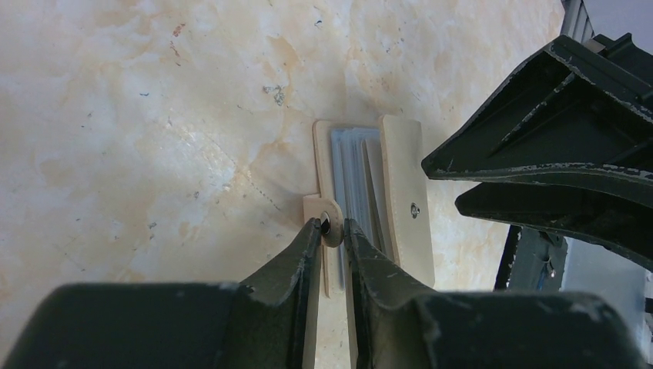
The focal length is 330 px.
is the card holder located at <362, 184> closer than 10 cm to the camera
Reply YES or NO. NO.
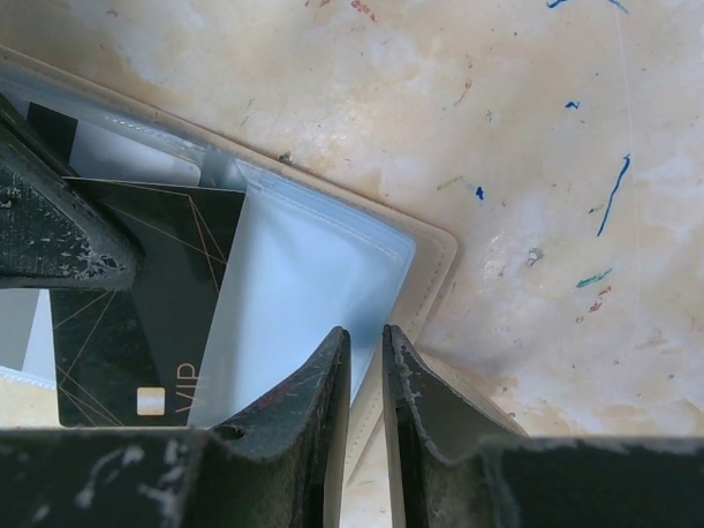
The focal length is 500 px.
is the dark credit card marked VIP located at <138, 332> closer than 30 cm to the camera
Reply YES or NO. YES.
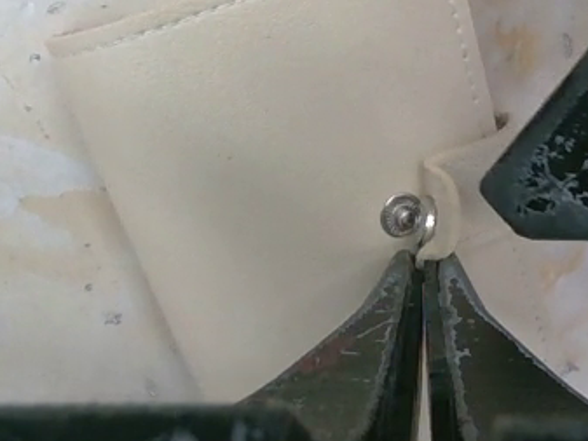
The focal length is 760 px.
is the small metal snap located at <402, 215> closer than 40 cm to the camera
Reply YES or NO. YES.
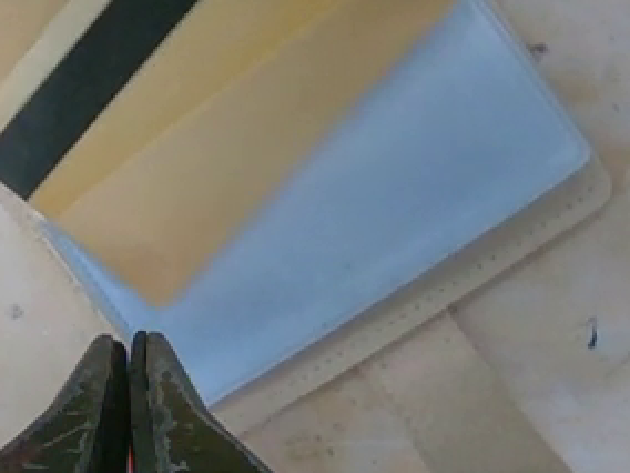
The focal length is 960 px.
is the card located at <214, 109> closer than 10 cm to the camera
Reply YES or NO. NO.
